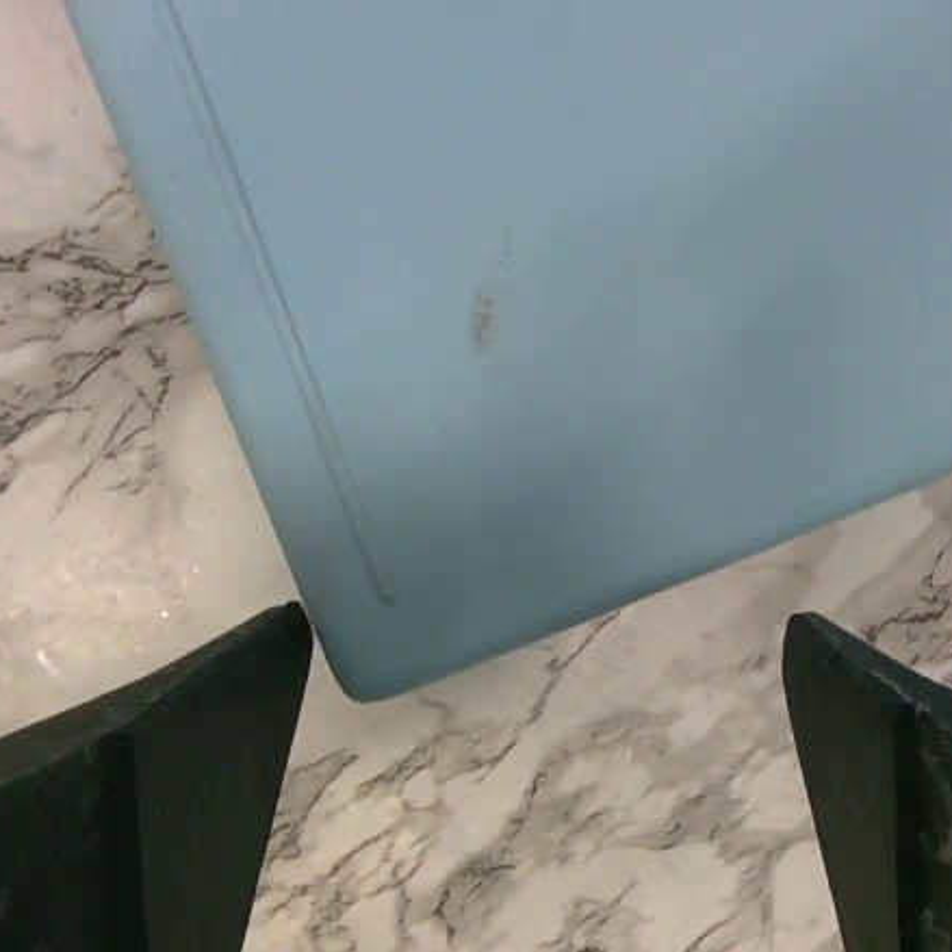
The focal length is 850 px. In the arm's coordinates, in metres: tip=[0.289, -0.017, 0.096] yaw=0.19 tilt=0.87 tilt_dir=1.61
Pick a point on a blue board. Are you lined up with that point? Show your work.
Blue board: pixel (699, 285)
Spot straight below the gripper: (541, 638)
Offset right in the picture ≈ 0.027 m
Offset up in the picture ≈ 0.062 m
Picture right, in the arm's axes = (cos(yaw), sin(yaw)) = (cos(0.19), sin(0.19)) = (0.982, 0.189)
Picture up, in the arm's axes = (-sin(yaw), cos(yaw)) = (-0.189, 0.982)
Move = offset right * picture right + offset up * picture up = 0.027 * (0.982, 0.189) + 0.062 * (-0.189, 0.982) = (0.015, 0.066) m
New position = tip + move = (0.289, -0.017) + (0.015, 0.066) = (0.304, 0.049) m
Length of the move = sqrt(0.015^2 + 0.066^2) = 0.068 m
Lined up (within 0.02 m)? 0.068 >= 0.02, so no
